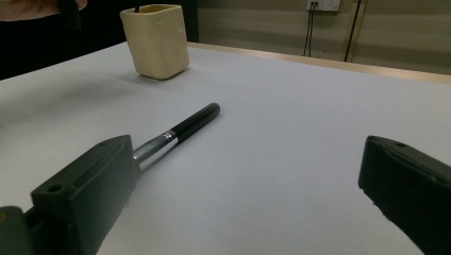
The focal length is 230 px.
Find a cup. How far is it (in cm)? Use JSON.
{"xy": [154, 26], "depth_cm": 34.7}
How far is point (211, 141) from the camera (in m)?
0.256
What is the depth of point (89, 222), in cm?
6.1
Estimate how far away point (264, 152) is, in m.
0.236
